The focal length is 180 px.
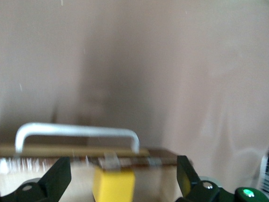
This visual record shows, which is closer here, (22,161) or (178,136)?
(22,161)

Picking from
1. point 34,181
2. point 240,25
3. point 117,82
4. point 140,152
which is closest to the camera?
point 34,181

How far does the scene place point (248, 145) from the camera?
0.610 m

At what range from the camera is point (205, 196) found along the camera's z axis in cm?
9.6

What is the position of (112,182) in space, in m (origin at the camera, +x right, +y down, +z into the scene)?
(-0.031, 0.118, 0.259)

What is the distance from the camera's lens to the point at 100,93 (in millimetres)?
415

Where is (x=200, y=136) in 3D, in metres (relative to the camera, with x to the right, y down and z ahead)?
(0.193, 0.104, 0.532)

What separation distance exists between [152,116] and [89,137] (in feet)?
0.550

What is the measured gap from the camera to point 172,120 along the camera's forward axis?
492 mm

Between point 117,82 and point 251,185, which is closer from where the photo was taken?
point 117,82

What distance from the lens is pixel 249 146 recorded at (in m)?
0.614

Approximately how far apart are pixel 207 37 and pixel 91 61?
0.340 metres

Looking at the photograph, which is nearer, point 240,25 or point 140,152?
point 140,152

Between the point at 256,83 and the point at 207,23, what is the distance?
0.888 ft

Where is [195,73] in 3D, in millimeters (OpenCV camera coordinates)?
(171, -78, 515)

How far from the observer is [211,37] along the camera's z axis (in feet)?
1.742

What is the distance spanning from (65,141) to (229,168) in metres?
0.512

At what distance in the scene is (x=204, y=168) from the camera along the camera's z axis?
54.3 cm

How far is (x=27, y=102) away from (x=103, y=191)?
0.235 meters

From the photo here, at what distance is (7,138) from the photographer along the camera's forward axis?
1.138ft

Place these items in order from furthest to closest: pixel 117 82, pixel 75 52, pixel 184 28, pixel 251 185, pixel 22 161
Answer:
1. pixel 251 185
2. pixel 184 28
3. pixel 117 82
4. pixel 75 52
5. pixel 22 161

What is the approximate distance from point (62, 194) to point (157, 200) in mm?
273

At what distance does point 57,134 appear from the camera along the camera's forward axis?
0.382m
